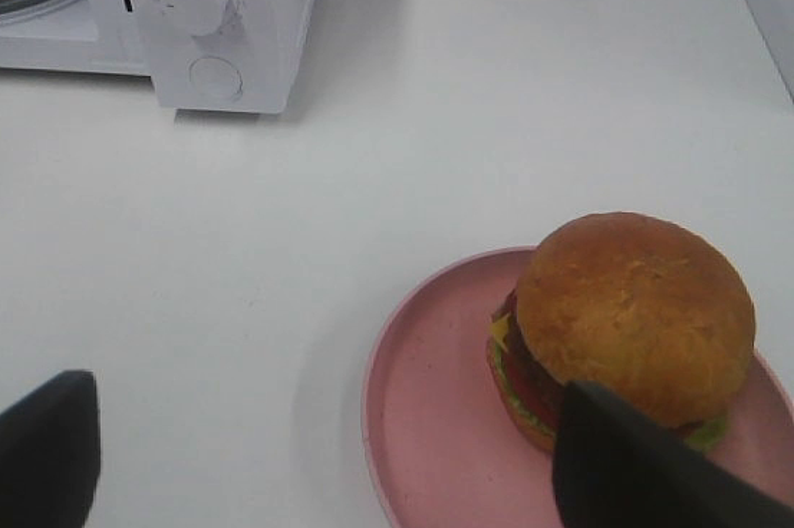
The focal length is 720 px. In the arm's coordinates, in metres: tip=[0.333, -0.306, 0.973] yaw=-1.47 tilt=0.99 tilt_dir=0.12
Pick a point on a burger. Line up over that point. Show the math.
Burger: at (625, 327)
Going straight down, the gripper lands: below the picture
Error right in the picture: about 0.110 m
Error up in the picture: about 0.099 m
Picture right, in the arm's axes = (cos(yaw), sin(yaw)) = (cos(-1.47), sin(-1.47)) = (0.101, -0.995)
Picture up, in the arm's axes = (-sin(yaw), cos(yaw)) = (0.995, 0.101)
Move = error right * picture right + error up * picture up = 0.110 * (0.101, -0.995) + 0.099 * (0.995, 0.101) = (0.110, -0.099) m
Target = tip + move = (0.333, -0.306) + (0.110, -0.099) = (0.443, -0.405) m
Length of the move = sqrt(0.110^2 + (-0.099)^2) = 0.148 m
Lined up already (within 0.02 m)? 0.148 >= 0.02, so no
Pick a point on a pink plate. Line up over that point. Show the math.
Pink plate: at (428, 423)
Going straight down, the gripper lands: below the picture
Error right in the picture: about 0.043 m
Error up in the picture: about 0.094 m
Picture right, in the arm's axes = (cos(yaw), sin(yaw)) = (cos(-1.47), sin(-1.47)) = (0.101, -0.995)
Picture up, in the arm's axes = (-sin(yaw), cos(yaw)) = (0.995, 0.101)
Move = error right * picture right + error up * picture up = 0.043 * (0.101, -0.995) + 0.094 * (0.995, 0.101) = (0.098, -0.033) m
Target = tip + move = (0.333, -0.306) + (0.098, -0.033) = (0.431, -0.339) m
Length of the move = sqrt(0.098^2 + (-0.033)^2) = 0.103 m
Lined up already (within 0.02 m)? 0.103 >= 0.02, so no
